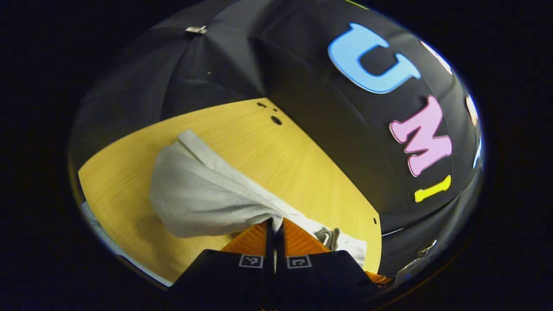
Let me check the distance from the spot at (x=318, y=242) to the table at (x=302, y=172). Give it in cm. Return JSON.
Answer:
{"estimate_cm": 33.9}
distance the spot at (x=162, y=148) and the spot at (x=293, y=253)
Give it in cm. Return JSON.
Answer:
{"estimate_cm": 25.2}
Checking: how far is the table at (x=302, y=172) from my camera right now? Give it in cm. Return JSON.
Answer:
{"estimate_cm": 41.5}
Distance from camera: which is greater, the spot at (x=162, y=148) or the spot at (x=320, y=122)? Return JSON.
Answer:
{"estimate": "spot at (x=320, y=122)"}
Estimate the camera's range to the spot at (x=206, y=222). Give it in cm. Return JSON.
Answer:
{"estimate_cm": 12.6}
Let me know the depth of the spot at (x=318, y=242). Give it in cm. Return JSON.
Answer:
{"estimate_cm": 8.1}
What's the camera depth reading for the spot at (x=293, y=253)? Give it in cm. Return JSON.
Answer:
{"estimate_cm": 6.8}
